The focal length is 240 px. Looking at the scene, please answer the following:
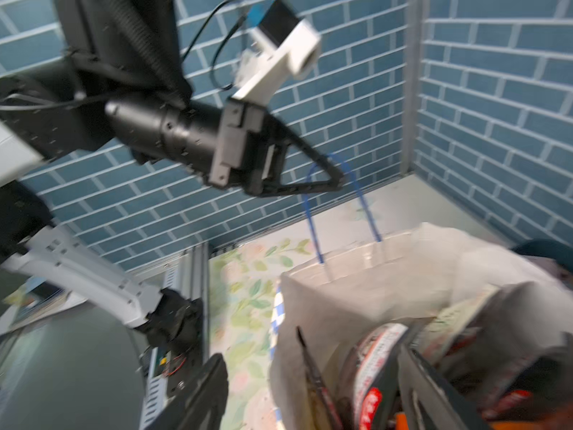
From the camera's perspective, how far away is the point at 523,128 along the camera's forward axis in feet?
1.436

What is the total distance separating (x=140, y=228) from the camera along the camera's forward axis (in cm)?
72.2

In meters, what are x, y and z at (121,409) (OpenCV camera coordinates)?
(-0.328, 0.363, 0.503)

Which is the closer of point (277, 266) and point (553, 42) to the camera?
point (553, 42)

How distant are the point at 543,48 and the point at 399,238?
1.373 feet

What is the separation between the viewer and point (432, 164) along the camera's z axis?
0.719 m

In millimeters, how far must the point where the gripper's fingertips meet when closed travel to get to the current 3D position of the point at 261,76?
188

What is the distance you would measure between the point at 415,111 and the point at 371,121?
0.447ft

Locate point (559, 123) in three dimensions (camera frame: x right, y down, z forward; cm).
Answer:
(47.1, -14.9, 37.9)

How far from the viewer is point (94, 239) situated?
70.4 cm

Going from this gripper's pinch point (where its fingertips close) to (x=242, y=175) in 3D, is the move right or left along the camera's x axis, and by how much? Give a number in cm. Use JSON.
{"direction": "left", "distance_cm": 4.3}

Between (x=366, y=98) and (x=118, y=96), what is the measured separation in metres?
0.629

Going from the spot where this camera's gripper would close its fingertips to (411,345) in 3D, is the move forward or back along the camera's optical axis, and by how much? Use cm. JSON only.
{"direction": "forward", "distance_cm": 12.9}

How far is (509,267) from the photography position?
8.42 inches

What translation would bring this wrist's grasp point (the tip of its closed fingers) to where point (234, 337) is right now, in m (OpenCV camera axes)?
(-0.123, 0.201, 0.451)

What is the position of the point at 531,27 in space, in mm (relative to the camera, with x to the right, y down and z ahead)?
(413, -295, 379)

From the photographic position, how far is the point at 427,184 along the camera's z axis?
2.405ft

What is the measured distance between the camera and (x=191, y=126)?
0.201 meters

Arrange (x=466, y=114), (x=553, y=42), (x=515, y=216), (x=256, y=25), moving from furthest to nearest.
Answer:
(x=466, y=114) → (x=515, y=216) → (x=553, y=42) → (x=256, y=25)

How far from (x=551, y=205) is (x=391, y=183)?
15.58 inches

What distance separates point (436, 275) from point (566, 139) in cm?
36.1

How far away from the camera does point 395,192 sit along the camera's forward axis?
74.4 centimetres

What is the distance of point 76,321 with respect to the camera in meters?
0.722

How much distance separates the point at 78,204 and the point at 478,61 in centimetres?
97.2

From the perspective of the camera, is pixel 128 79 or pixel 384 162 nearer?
pixel 128 79

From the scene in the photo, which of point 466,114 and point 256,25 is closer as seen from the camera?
point 256,25

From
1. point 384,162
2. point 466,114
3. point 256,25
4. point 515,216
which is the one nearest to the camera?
point 256,25
